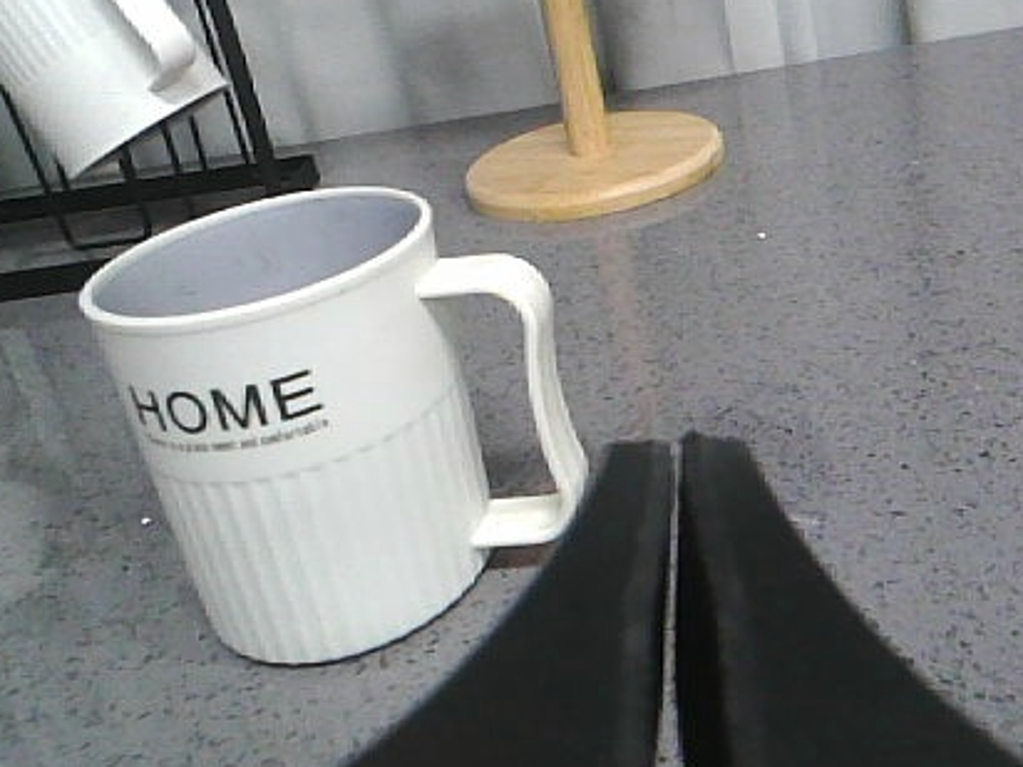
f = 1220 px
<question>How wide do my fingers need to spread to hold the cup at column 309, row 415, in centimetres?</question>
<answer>10.0 cm.</answer>
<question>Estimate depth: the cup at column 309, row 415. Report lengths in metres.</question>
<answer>0.274 m.</answer>
